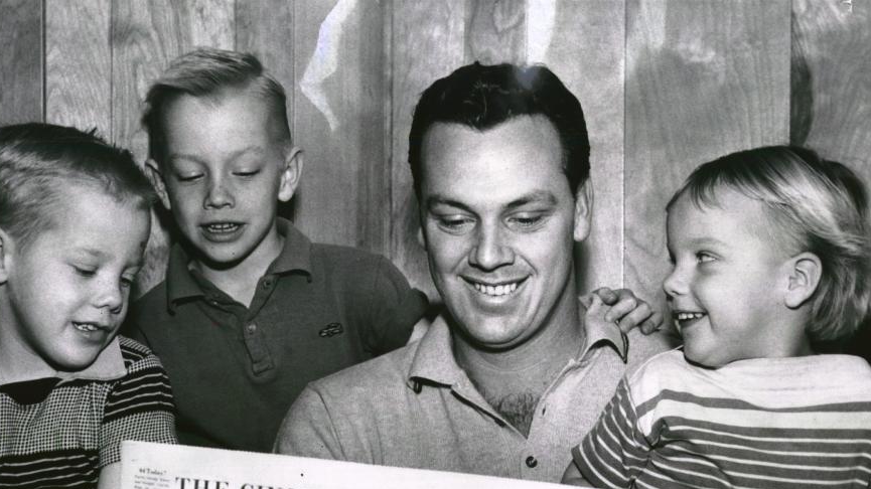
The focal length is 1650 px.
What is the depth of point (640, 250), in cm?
162.1
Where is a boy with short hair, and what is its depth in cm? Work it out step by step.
Location: (259, 262)
Edges: (166, 72), (315, 378)
Apparent span = sqrt((315 - 166)^2 + (378 - 72)^2) = 340 px
True span ≈ 34.5 cm
Distance = focal length * true span / apparent span = 1650 * 34.5 / 340 = 167.4 cm
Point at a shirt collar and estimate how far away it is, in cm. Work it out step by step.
Location: (452, 374)
Edges: (412, 360), (617, 326)
Apparent span = sqrt((617 - 412)^2 + (360 - 326)^2) = 208 px
True span ≈ 19.6 cm
Distance = focal length * true span / apparent span = 1650 * 19.6 / 208 = 155.5 cm
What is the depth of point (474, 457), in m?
1.53
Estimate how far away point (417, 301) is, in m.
1.69
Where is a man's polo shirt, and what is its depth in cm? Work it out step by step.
Location: (454, 411)
Edges: (279, 435), (672, 344)
Apparent span = sqrt((672 - 279)^2 + (435 - 344)^2) = 403 px
True span ≈ 37.9 cm
Distance = focal length * true span / apparent span = 1650 * 37.9 / 403 = 155.2 cm
